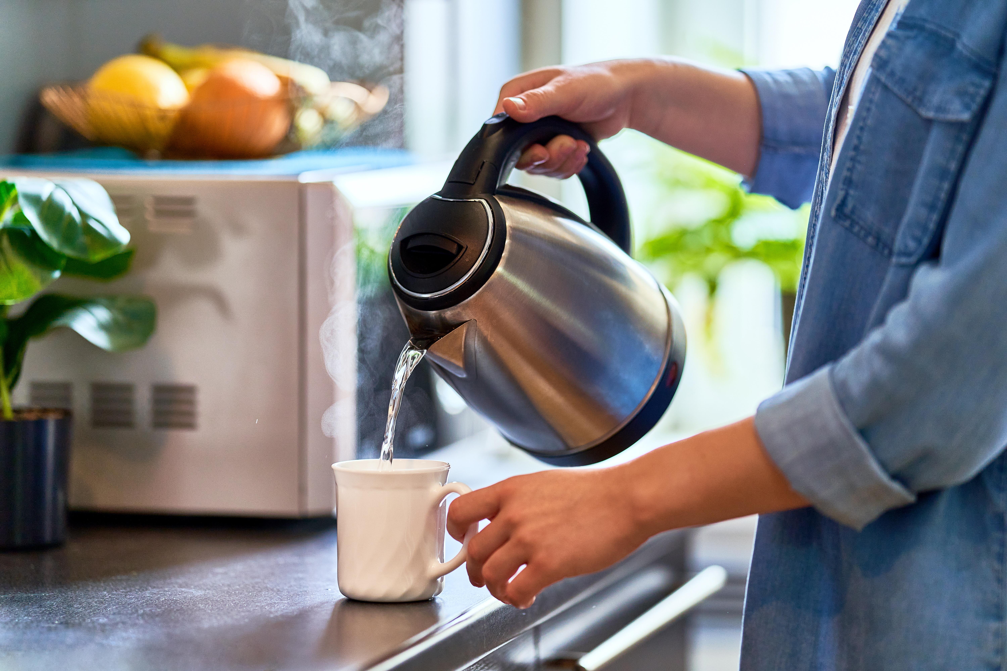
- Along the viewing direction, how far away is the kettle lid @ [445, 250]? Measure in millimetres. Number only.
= 986
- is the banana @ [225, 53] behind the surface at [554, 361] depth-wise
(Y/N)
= Y
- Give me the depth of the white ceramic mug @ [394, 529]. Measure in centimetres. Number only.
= 101.4
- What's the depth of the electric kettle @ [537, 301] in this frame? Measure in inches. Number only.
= 39.3
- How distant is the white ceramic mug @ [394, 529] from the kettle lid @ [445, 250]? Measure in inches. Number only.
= 7.3
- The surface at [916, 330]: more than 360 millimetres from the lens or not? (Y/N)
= Y
